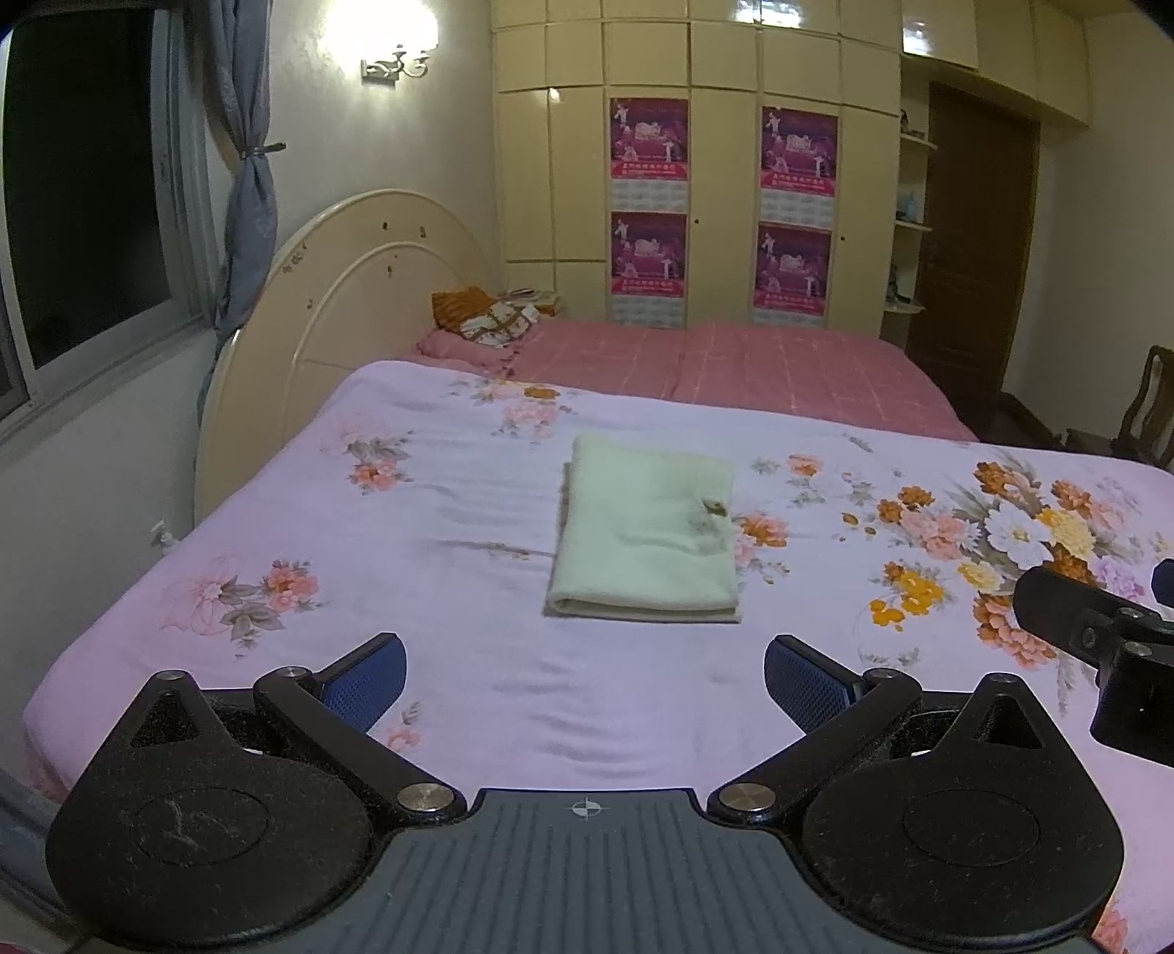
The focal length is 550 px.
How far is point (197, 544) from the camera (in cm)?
53.4
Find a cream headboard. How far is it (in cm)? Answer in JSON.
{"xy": [352, 282], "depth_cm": 149.9}
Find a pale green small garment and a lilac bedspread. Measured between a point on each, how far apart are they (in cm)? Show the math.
Pale green small garment: pixel (646, 548), depth ≈ 56.9 cm
Lilac bedspread: pixel (409, 511), depth ≈ 65.5 cm
Offset in the image plane ≈ 28.3 cm
Depth offset = 65.5 - 56.9 = 8.6 cm
Distance = √(offset in the image plane² + depth offset²) = √(28.3² + 8.6²) = 29.6 cm
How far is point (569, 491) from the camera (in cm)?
63.9
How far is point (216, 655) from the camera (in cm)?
43.0
